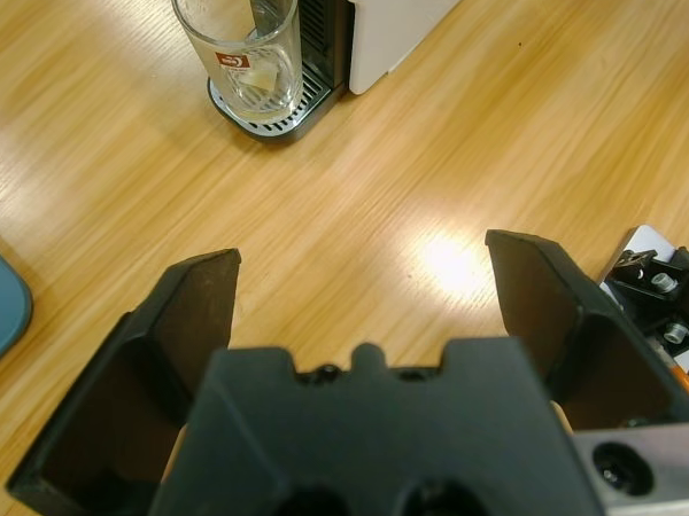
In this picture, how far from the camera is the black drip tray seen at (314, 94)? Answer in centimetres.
Approximately 28.8 cm.
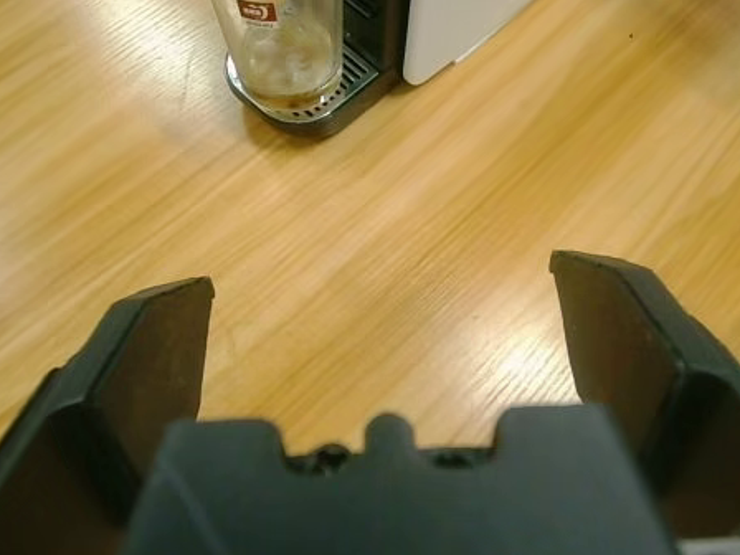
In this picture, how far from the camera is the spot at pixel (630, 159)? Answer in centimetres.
Approximately 33.9 cm.
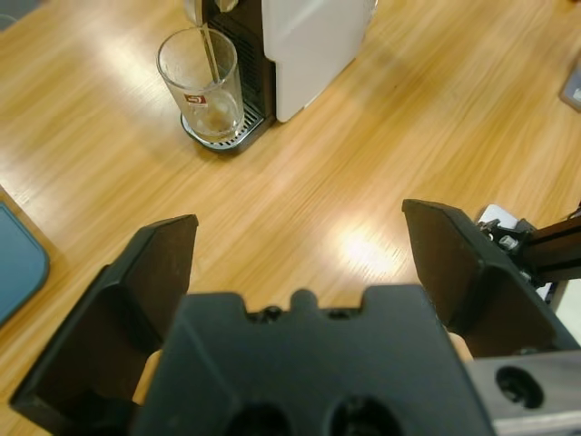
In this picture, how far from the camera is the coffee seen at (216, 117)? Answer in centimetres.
Approximately 28.1 cm.
